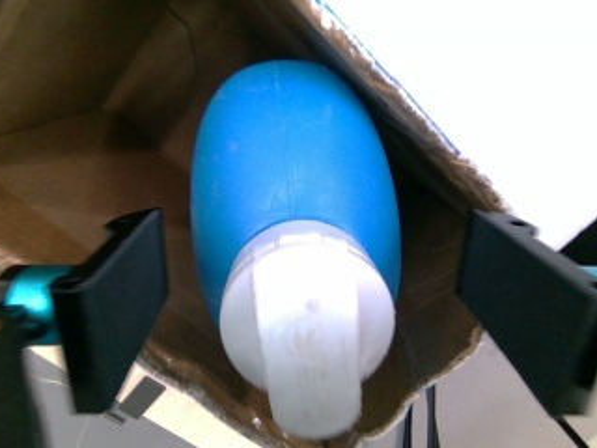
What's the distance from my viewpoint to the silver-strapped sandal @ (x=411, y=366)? can't see any silver-strapped sandal
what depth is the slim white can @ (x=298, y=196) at no slim white can in view
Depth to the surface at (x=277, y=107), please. 9.9 cm
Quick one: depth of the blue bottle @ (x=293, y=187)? 9.1 cm
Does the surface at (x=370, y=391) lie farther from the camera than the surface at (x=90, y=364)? yes
